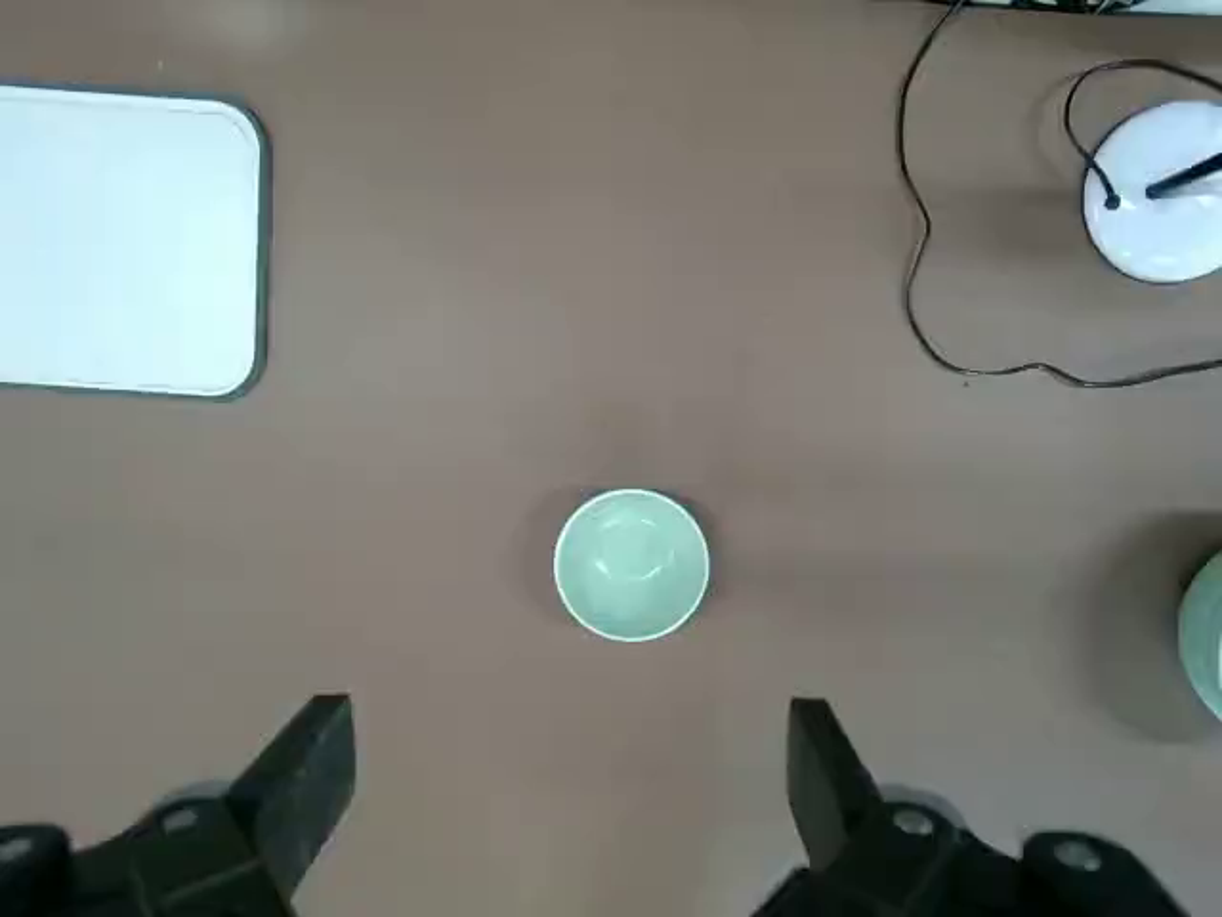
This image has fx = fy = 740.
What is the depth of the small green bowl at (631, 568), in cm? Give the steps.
Actual size ≈ 12.6 cm
Edge pixels: (554, 565), (709, 565)
Apparent size = 709 − 554 = 155 px
Depth = focal length × actual size ÷ apparent size = 740 × 12.6 ÷ 155 = 60.2 cm
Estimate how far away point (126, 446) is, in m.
0.632
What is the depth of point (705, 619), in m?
0.635
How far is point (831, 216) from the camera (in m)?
0.603
